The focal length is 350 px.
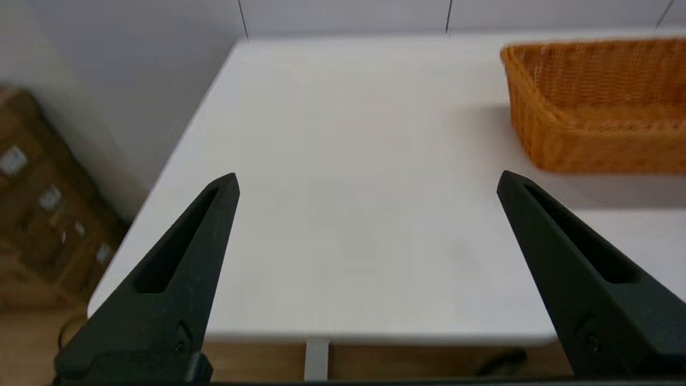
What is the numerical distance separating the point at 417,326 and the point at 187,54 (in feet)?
2.201

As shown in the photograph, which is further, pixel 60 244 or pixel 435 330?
pixel 60 244

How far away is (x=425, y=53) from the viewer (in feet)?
2.057

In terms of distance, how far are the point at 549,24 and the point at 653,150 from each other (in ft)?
1.426

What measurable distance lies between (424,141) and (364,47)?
28.6 centimetres

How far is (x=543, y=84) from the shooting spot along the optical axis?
487 millimetres

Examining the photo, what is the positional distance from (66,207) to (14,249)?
150 mm

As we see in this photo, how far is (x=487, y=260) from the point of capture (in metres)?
0.337

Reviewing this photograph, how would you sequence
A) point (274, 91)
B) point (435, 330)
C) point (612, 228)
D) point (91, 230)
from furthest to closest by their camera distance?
point (91, 230) → point (274, 91) → point (612, 228) → point (435, 330)

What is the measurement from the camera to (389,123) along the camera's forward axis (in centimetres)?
48.7

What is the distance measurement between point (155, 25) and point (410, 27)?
19.01 inches

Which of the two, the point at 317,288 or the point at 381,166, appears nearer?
the point at 317,288

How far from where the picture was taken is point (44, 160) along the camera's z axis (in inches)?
30.32

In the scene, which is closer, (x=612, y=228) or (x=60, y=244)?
(x=612, y=228)

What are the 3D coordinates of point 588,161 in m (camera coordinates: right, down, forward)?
(0.273, -0.042, 0.390)

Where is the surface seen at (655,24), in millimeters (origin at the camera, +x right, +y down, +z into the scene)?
(610, -345, 683)

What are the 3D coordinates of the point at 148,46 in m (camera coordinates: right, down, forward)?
(-0.387, -0.293, 0.665)

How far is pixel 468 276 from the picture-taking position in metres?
0.325

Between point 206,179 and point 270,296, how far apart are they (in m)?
0.181

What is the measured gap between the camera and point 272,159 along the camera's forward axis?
43.8 cm

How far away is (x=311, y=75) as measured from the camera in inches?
22.64

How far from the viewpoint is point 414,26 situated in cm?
67.6

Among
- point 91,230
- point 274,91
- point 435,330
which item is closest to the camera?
point 435,330
